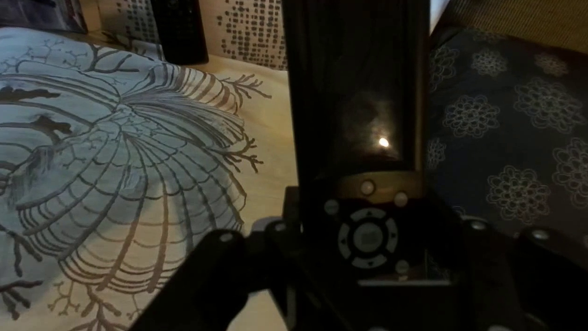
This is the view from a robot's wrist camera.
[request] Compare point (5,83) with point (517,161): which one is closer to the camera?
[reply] point (5,83)
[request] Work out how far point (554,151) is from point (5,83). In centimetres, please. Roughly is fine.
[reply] 63 centimetres
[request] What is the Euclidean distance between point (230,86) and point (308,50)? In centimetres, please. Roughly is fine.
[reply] 31 centimetres
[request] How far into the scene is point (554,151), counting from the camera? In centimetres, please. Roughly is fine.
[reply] 45 centimetres
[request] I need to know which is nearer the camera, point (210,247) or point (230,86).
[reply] point (210,247)
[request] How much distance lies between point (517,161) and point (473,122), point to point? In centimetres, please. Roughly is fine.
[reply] 8 centimetres
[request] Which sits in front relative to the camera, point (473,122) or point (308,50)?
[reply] point (308,50)
